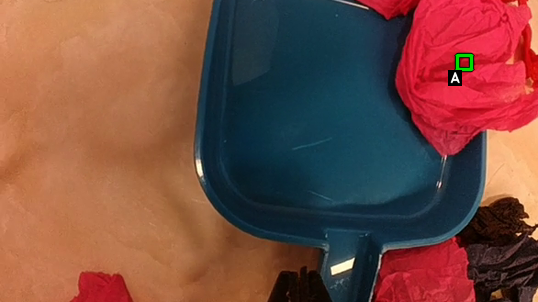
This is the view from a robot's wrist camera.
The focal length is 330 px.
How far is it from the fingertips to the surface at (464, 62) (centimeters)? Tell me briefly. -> That's about 10.6 cm.
